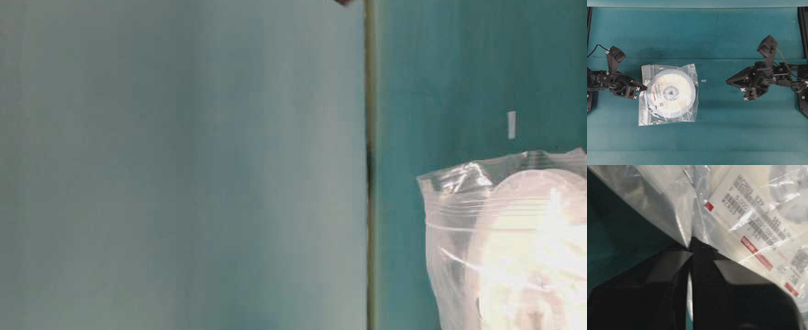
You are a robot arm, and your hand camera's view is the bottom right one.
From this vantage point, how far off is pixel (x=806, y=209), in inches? 8.7 inches
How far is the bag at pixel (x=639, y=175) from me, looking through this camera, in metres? 0.157 metres
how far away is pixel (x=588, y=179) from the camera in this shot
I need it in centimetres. 15.3 centimetres
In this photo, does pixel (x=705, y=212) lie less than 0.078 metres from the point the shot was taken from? No
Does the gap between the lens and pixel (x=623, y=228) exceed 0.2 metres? No
